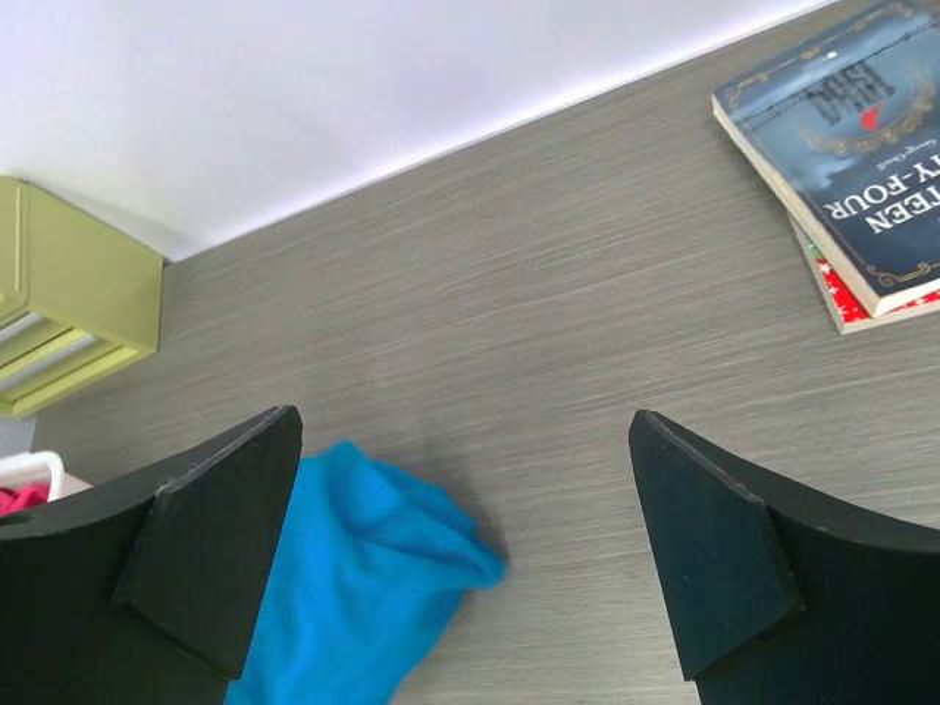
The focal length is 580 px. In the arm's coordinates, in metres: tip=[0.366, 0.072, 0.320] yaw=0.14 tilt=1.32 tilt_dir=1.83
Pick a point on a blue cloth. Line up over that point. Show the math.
Blue cloth: at (379, 557)
Going straight down, the gripper lands at: (658, 537)
Error right in the picture: about -0.149 m
Error up in the picture: about -0.017 m
Picture right, in the arm's axes = (cos(yaw), sin(yaw)) = (cos(0.14), sin(0.14)) = (0.990, 0.140)
Picture up, in the arm's axes = (-sin(yaw), cos(yaw)) = (-0.140, 0.990)
Move = error right * picture right + error up * picture up = -0.149 * (0.990, 0.140) + (-0.017) * (-0.140, 0.990) = (-0.145, -0.038) m
New position = tip + move = (0.366, 0.072) + (-0.145, -0.038) = (0.221, 0.034) m
Distance to move = sqrt((-0.145)^2 + (-0.038)^2) = 0.150 m
Lined up before moving (within 0.02 m)? 0.150 >= 0.02, so no
